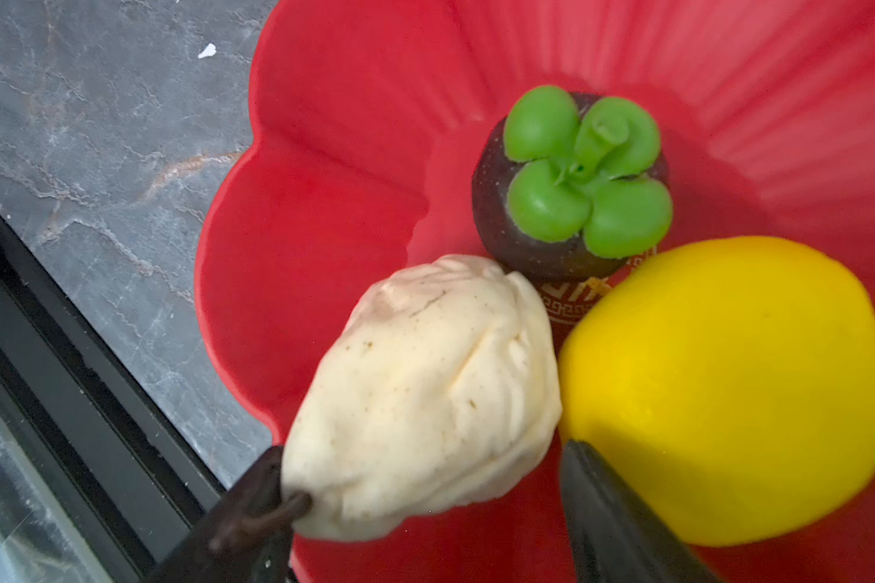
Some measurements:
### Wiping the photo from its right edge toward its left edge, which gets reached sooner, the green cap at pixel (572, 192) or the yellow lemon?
The yellow lemon

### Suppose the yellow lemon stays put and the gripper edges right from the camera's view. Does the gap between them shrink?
Yes

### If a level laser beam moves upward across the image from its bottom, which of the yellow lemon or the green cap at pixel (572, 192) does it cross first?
The yellow lemon

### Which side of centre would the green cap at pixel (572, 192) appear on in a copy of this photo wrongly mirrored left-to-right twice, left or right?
Right

